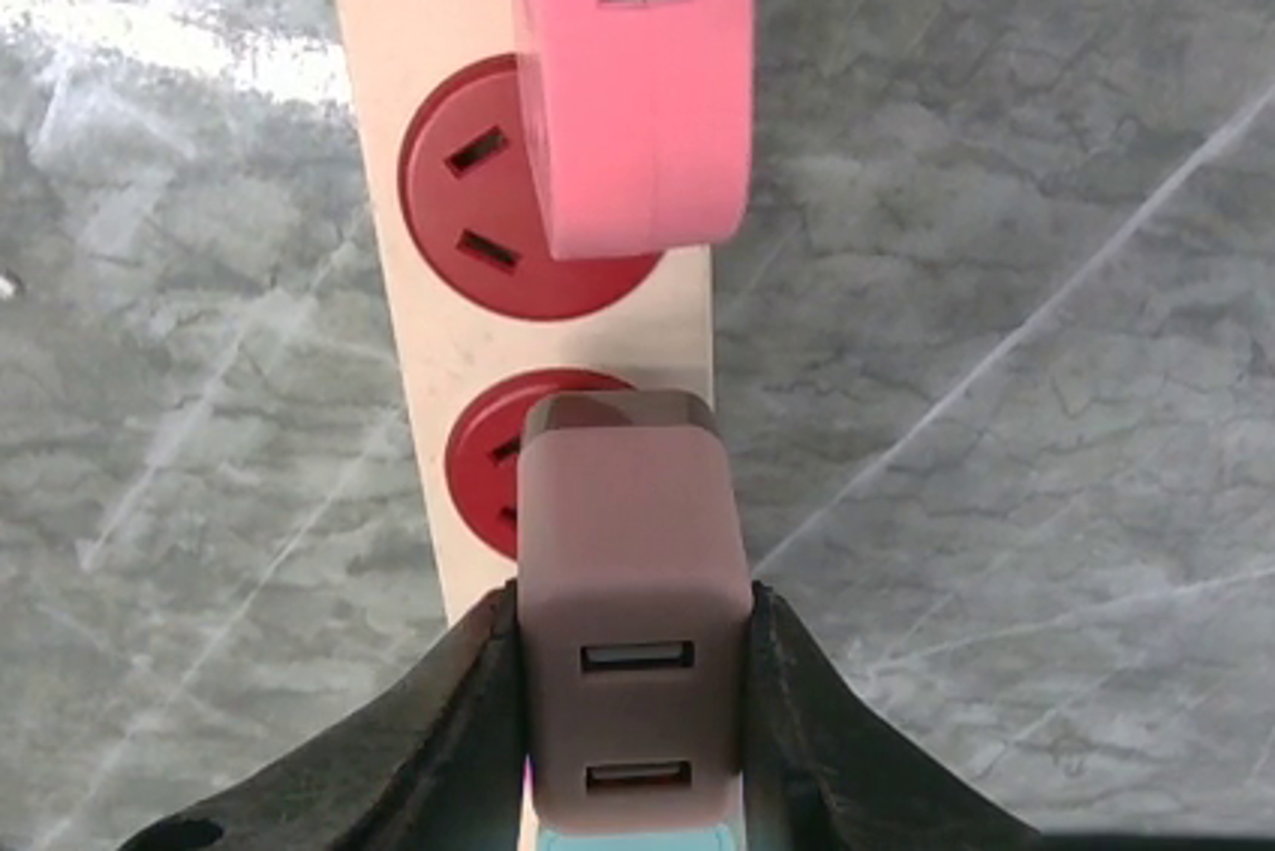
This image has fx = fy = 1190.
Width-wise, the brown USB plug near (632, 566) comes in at 1.0 inches.
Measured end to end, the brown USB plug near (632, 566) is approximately 2.2 inches.
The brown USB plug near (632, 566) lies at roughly 5.2 inches from the camera.
